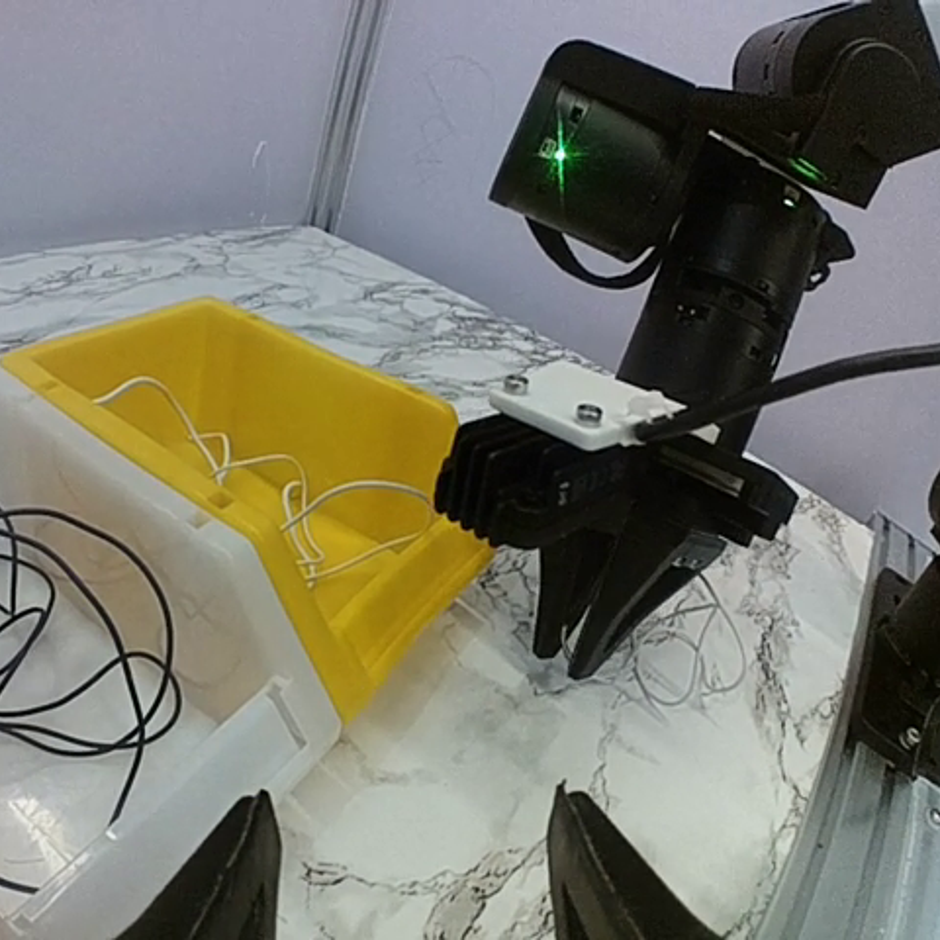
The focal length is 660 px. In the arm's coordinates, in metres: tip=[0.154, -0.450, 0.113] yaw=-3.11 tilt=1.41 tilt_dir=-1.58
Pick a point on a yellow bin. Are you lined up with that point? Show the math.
Yellow bin: pixel (249, 380)
Going straight down, the gripper lands: below the picture
Gap right in the picture ≈ -0.066 m
Gap up in the picture ≈ 0.231 m
Picture right, in the arm's axes = (cos(yaw), sin(yaw)) = (cos(-3.11), sin(-3.11)) = (-1.000, -0.032)
Picture up, in the arm's axes = (-sin(yaw), cos(yaw)) = (0.032, -1.000)
Move = gap right × picture right + gap up × picture up = -0.066 × (-1.000, -0.032) + 0.231 × (0.032, -1.000) = (0.073, -0.229) m
Goal = tip + move = (0.154, -0.450) + (0.073, -0.229) = (0.227, -0.679) m
Length of the move = √(0.073² + (-0.229)²) = 0.240 m
Lined up (within 0.02 m)? 0.240 ≥ 0.02, so no
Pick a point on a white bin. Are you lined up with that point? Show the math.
White bin: pixel (24, 811)
Going straight down, the gripper lands: below the picture
Gap right in the picture ≈ -0.095 m
Gap up in the picture ≈ 0.029 m
Picture right, in the arm's axes = (cos(yaw), sin(yaw)) = (cos(-3.11), sin(-3.11)) = (-1.000, -0.032)
Picture up, in the arm's axes = (-sin(yaw), cos(yaw)) = (0.032, -1.000)
Move = gap right × picture right + gap up × picture up = -0.095 × (-1.000, -0.032) + 0.029 × (0.032, -1.000) = (0.096, -0.026) m
Goal = tip + move = (0.154, -0.450) + (0.096, -0.026) = (0.250, -0.476) m
Length of the move = √(0.096² + (-0.026)²) = 0.099 m
Lined up (within 0.02 m)? 0.099 ≥ 0.02, so no
